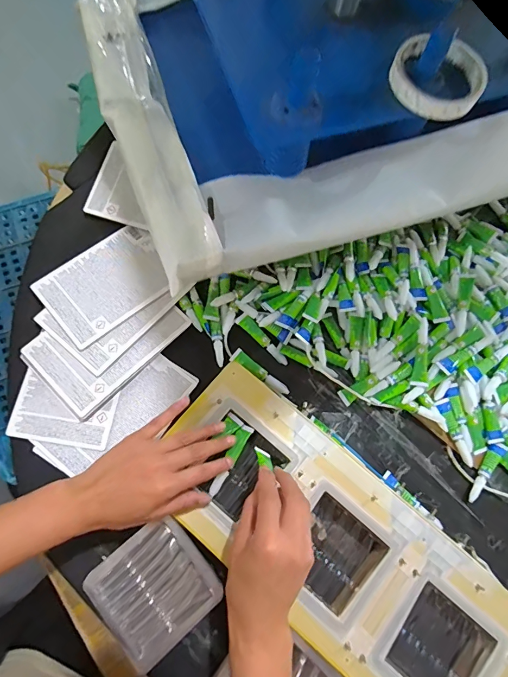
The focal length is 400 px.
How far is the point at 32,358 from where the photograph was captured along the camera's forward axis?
1.562 feet

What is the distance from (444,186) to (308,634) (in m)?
0.493

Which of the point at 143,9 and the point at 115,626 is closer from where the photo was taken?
the point at 115,626

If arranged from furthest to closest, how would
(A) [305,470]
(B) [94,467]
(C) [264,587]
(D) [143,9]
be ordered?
(D) [143,9] → (A) [305,470] → (B) [94,467] → (C) [264,587]

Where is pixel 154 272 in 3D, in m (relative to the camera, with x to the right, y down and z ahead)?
(-0.127, -0.085, 0.515)

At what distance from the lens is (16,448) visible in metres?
0.465

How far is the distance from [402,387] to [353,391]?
0.058 meters

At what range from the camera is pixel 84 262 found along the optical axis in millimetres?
520

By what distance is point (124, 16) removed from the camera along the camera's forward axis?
47.6cm

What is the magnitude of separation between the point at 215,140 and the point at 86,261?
0.224m

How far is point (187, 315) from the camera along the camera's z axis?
506 mm

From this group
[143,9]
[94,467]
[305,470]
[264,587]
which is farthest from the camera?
[143,9]

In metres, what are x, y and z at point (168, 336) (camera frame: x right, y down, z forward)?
(-0.105, -0.003, 0.497)

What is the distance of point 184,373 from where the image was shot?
0.496 metres

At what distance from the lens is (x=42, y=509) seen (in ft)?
1.160

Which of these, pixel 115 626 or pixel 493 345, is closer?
pixel 115 626

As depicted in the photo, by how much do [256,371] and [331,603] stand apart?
25.6cm

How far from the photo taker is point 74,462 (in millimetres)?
456

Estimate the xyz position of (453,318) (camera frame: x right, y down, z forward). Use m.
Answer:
(0.250, -0.025, 0.506)

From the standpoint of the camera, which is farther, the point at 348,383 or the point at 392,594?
the point at 348,383

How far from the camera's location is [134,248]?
0.531m

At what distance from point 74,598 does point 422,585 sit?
0.368 meters

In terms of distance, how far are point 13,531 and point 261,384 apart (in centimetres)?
26.7
